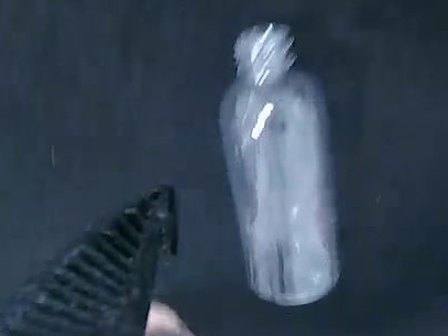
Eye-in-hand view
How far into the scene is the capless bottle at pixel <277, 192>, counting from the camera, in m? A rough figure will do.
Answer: 0.23 m
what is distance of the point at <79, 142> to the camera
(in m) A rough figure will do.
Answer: 0.22 m
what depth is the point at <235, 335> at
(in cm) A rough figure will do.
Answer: 27 cm
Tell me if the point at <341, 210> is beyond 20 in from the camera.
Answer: no
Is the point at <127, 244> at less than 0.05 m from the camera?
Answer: no
